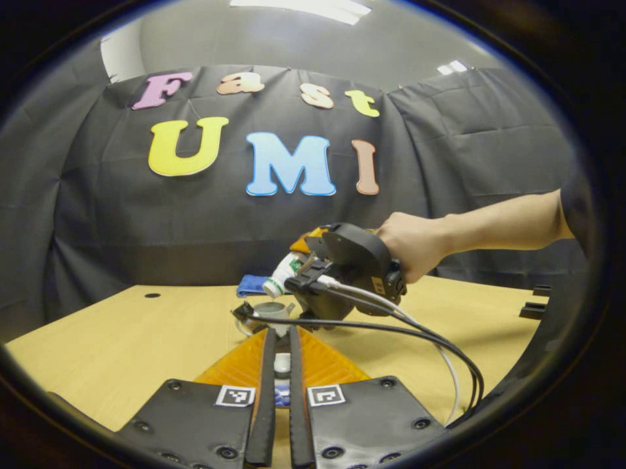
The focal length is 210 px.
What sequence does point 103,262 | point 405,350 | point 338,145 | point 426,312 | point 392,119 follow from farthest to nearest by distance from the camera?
point 392,119 → point 338,145 → point 103,262 → point 426,312 → point 405,350

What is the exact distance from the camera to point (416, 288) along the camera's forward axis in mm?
650

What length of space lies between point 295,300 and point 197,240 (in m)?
0.446

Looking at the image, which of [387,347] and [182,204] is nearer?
[387,347]

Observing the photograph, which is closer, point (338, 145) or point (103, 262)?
point (103, 262)

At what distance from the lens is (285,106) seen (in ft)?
2.846

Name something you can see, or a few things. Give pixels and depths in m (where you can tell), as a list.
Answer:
- bottle (280, 273)
- teapot (269, 311)
- bench (134, 339): 0.241 m

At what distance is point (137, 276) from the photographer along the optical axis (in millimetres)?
614

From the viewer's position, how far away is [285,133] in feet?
2.796

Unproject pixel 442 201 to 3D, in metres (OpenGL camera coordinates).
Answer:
(0.680, 0.194, -0.921)

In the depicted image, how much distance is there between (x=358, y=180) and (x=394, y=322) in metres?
0.759

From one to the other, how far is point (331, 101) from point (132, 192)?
1.153 meters

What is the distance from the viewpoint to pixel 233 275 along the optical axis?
29.75 inches

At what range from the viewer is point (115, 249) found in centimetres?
57.0

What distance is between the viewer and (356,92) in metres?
1.046

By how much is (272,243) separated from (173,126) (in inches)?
30.63

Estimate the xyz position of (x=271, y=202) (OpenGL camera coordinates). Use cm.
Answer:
(-16.1, 14.6, -80.2)

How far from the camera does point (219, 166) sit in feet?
2.434
